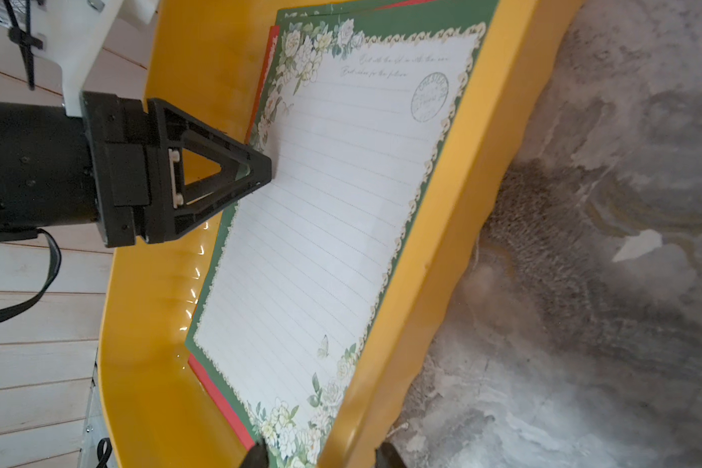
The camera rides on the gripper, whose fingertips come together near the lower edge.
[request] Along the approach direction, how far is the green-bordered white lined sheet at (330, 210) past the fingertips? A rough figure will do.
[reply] Approximately 122 mm.
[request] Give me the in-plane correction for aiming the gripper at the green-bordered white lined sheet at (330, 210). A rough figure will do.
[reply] 2 mm to the right; 32 mm up.
